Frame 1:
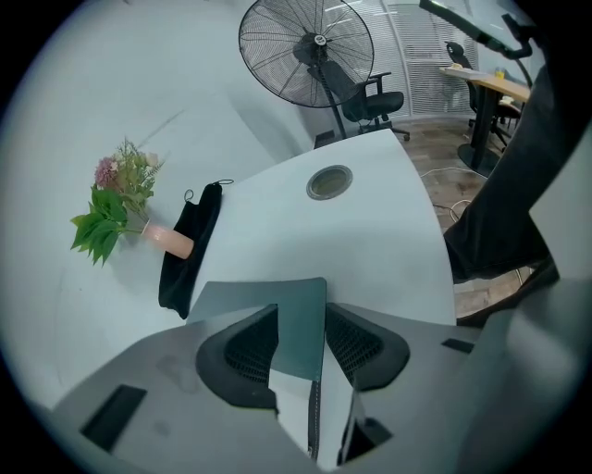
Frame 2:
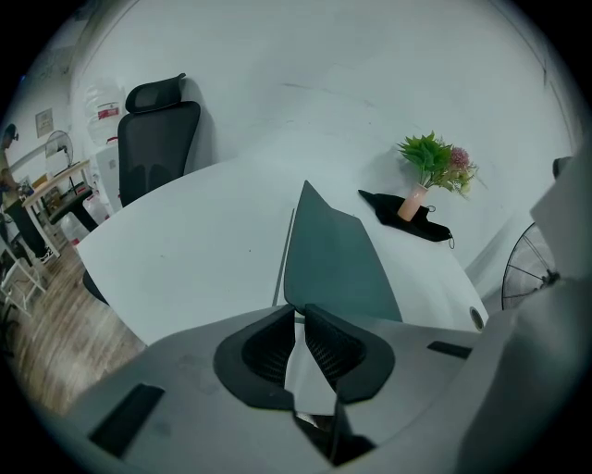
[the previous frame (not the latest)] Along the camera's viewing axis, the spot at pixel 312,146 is one thousand five hundred fourteen millimetres out.
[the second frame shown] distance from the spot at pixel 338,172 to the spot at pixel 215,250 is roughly four hundred eighty-six millimetres
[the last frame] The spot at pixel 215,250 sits one hundred fifty-nine millimetres from the camera.
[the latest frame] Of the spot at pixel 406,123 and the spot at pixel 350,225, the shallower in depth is the spot at pixel 350,225.
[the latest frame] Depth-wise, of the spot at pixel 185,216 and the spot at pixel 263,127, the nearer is the spot at pixel 185,216.
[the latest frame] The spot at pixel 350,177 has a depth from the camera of four hundred eighty-seven millimetres.
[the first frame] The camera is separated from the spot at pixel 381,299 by ninety-four millimetres.
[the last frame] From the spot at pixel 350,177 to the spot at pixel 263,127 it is three hundred seventy-six millimetres.
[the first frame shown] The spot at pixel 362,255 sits one hundred eighteen millimetres from the camera.
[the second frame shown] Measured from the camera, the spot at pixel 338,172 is four hundred eighty-seven millimetres away.
